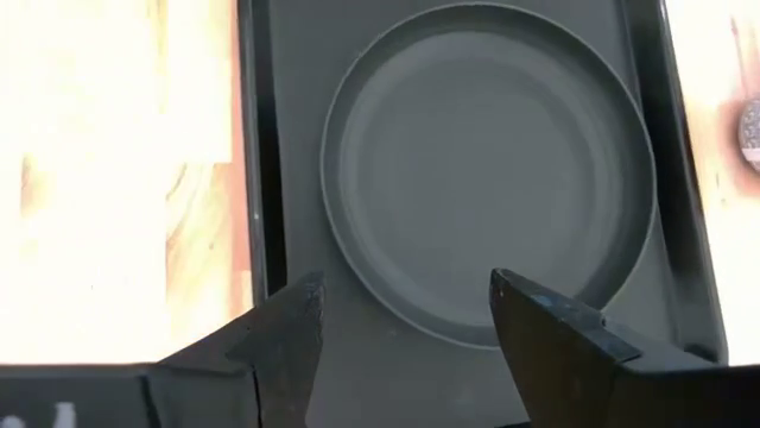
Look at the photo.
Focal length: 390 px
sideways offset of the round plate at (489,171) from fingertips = Right: 0.077 m
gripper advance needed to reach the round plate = 0.198 m
